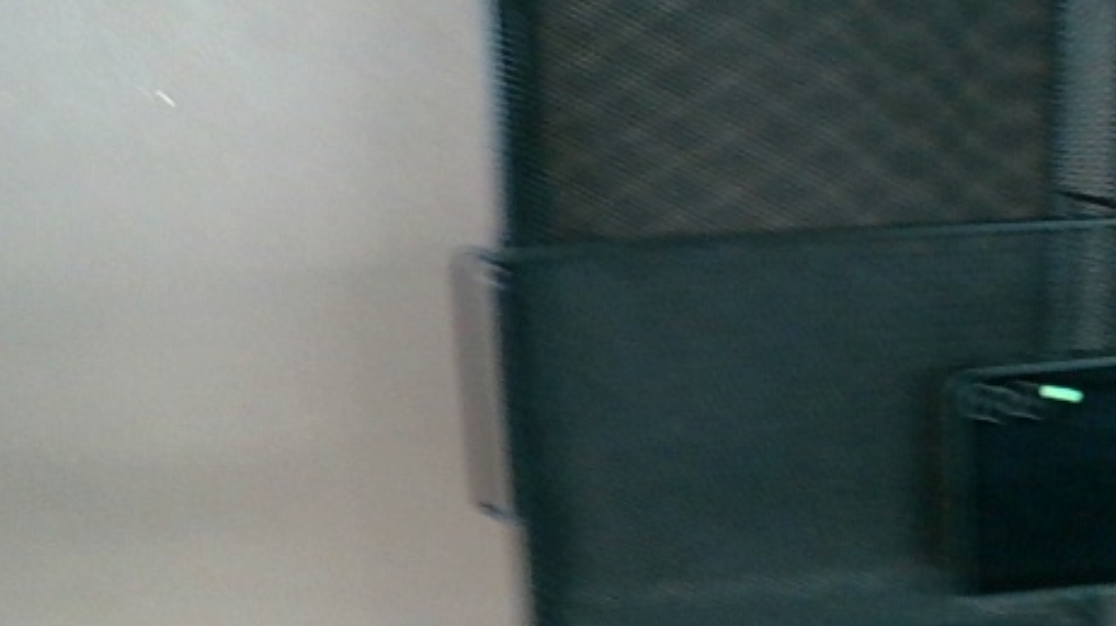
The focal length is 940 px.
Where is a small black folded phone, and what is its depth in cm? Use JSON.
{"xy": [1054, 471], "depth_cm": 31.4}
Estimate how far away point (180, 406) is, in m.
0.438
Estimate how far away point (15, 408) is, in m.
0.434
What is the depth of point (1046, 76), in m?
0.427
